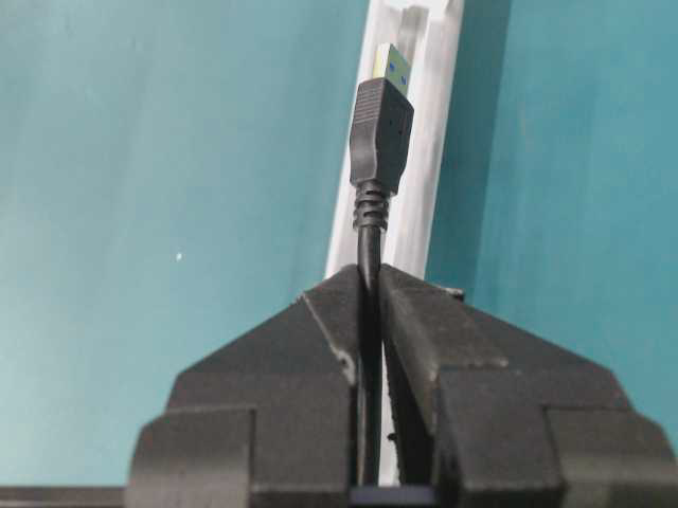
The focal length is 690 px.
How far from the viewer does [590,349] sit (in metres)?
0.230

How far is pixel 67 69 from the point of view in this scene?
238 millimetres

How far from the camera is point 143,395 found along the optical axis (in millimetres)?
222

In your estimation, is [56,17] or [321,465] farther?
[56,17]

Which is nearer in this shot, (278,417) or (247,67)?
(278,417)

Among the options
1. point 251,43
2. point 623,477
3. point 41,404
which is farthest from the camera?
point 251,43

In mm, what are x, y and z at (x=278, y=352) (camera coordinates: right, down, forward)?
(-7, 11, 87)

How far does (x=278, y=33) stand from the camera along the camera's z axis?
0.242 m

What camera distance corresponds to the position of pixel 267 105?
0.238 m

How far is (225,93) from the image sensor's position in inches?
9.39

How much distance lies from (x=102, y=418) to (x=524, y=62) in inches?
7.39

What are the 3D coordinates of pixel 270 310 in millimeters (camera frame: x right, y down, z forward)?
(-21, 16, 229)

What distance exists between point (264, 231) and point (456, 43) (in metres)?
0.086

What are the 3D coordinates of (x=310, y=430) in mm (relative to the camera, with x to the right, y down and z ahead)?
(-2, 17, 69)

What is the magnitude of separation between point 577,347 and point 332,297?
0.457 feet

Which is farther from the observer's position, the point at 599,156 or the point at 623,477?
the point at 599,156

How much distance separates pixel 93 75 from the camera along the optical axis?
0.780 ft

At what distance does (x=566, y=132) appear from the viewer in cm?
24.1

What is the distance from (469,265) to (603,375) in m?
0.157

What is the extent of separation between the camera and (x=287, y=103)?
239mm

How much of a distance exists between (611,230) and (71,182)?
184mm

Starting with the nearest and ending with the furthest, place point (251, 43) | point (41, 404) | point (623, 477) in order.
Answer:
point (623, 477)
point (41, 404)
point (251, 43)
